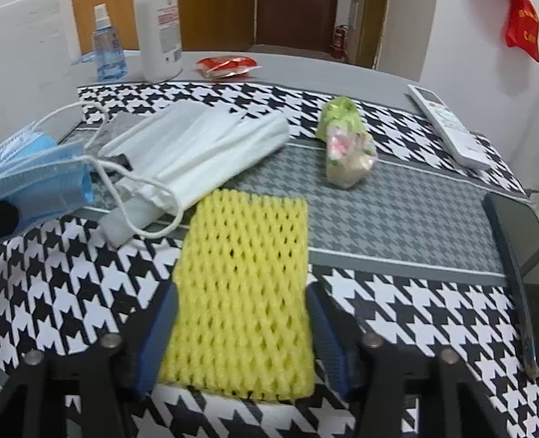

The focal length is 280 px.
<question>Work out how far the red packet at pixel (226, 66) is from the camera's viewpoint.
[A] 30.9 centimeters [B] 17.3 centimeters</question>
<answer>A</answer>
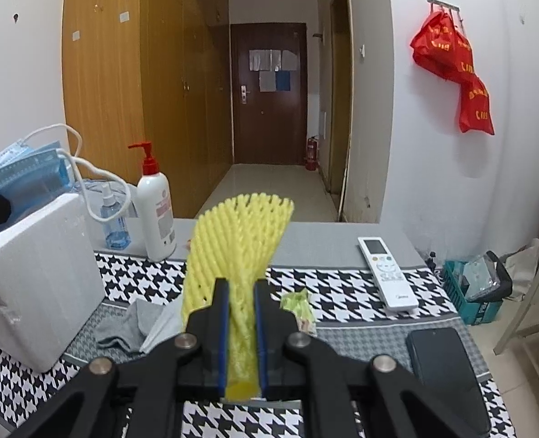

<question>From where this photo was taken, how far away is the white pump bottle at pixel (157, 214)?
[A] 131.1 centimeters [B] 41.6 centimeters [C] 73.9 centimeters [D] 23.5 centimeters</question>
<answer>B</answer>
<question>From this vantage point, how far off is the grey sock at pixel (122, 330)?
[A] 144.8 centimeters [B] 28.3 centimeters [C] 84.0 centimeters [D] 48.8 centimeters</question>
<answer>B</answer>
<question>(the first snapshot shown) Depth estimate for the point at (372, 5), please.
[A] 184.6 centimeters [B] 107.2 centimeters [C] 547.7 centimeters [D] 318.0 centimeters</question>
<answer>A</answer>
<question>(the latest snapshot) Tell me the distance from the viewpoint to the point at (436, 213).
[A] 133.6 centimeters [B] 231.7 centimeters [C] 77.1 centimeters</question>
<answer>A</answer>
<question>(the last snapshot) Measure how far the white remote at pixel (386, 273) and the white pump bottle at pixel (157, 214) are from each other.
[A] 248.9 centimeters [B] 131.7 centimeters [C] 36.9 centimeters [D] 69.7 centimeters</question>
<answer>C</answer>
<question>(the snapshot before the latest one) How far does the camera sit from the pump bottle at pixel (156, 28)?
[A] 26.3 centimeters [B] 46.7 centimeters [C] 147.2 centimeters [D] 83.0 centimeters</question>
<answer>A</answer>
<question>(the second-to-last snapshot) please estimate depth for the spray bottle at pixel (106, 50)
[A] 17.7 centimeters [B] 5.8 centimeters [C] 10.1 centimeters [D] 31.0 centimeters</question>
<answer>D</answer>
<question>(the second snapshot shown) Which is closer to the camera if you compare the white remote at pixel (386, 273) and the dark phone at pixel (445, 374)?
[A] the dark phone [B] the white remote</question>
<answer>A</answer>
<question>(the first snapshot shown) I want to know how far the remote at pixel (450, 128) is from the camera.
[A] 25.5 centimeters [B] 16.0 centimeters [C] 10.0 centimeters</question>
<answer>A</answer>
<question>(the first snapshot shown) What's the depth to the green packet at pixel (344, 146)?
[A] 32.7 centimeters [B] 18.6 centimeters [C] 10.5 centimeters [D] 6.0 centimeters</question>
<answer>B</answer>
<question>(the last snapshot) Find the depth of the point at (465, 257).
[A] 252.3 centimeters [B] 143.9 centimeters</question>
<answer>B</answer>
